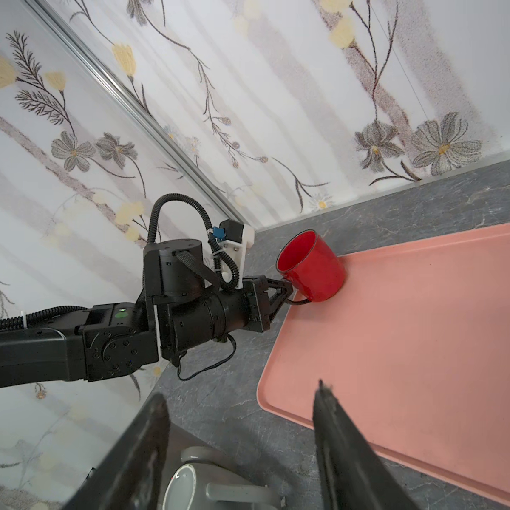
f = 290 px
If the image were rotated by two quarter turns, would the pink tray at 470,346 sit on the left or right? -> left
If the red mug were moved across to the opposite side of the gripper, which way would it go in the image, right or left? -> left
